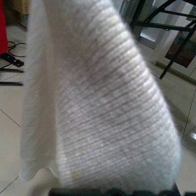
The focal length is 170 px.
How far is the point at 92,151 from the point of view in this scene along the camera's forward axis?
79 millimetres

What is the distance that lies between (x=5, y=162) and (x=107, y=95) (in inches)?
29.84

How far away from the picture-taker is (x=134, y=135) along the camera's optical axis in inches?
2.79

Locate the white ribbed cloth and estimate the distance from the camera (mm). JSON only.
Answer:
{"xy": [96, 94], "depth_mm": 75}

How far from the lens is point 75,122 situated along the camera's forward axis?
8.3 cm

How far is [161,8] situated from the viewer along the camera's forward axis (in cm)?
84.9

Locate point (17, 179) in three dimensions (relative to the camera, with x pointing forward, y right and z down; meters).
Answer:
(0.646, -0.316, 0.318)

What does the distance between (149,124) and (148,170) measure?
0.80 inches

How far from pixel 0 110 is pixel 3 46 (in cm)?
36.4

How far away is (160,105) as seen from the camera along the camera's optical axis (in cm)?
6.8

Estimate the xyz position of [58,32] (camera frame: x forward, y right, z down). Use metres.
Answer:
(0.080, -0.019, -0.031)

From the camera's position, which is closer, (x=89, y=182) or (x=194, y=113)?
(x=89, y=182)

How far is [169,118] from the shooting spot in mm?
72

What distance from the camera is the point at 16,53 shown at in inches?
45.96

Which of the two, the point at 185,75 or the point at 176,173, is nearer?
the point at 176,173

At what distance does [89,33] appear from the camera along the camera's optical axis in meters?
0.067

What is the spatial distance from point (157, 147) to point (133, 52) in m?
0.040
